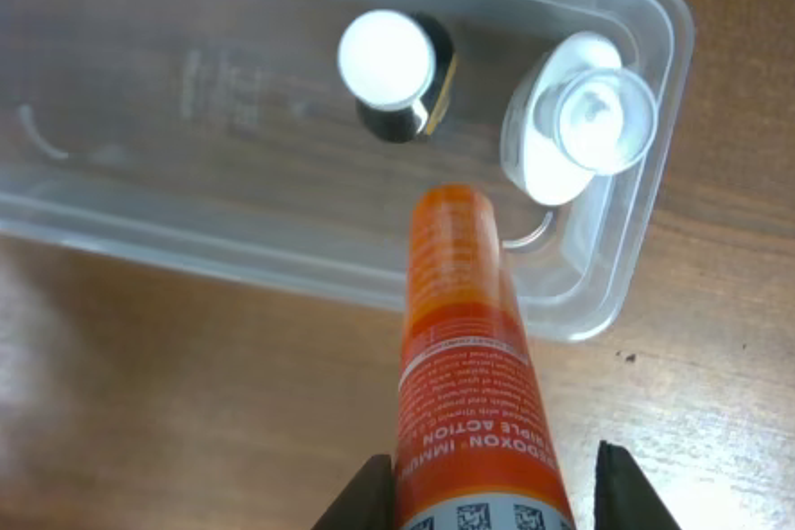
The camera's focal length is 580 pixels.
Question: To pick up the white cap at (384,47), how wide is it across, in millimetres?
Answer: It measures about 31 mm.

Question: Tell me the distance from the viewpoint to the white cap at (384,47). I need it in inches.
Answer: It's 7.4 in away.

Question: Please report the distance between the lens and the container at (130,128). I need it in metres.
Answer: It's about 0.307 m away.

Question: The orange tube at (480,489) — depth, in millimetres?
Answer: Estimated at 77 mm.

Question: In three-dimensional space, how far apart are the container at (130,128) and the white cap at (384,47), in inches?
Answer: Close to 7.6 in.

